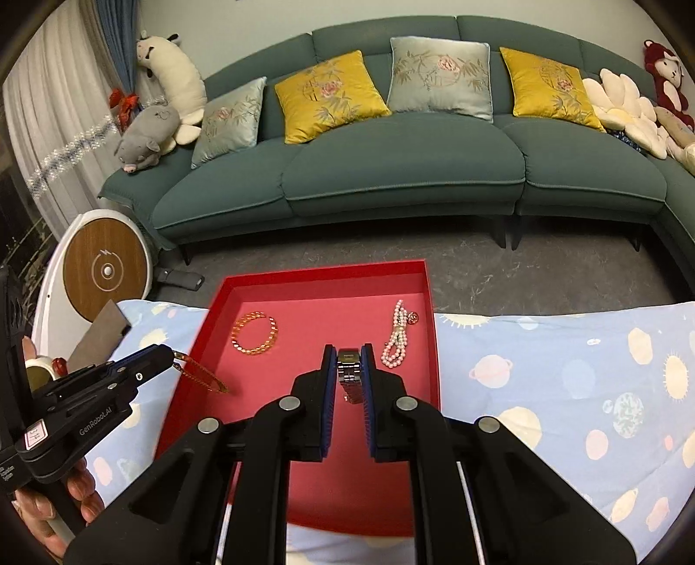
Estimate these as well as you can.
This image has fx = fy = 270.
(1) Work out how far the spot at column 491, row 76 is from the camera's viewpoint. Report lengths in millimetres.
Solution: 729 mm
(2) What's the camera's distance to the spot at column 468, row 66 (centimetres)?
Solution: 68.6 cm
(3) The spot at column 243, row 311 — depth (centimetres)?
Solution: 33.2 cm
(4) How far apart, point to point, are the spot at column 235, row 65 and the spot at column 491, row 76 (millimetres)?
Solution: 1304 mm
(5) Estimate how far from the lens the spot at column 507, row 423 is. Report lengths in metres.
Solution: 0.173 m
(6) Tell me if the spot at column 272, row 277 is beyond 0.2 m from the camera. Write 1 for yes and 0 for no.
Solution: 1
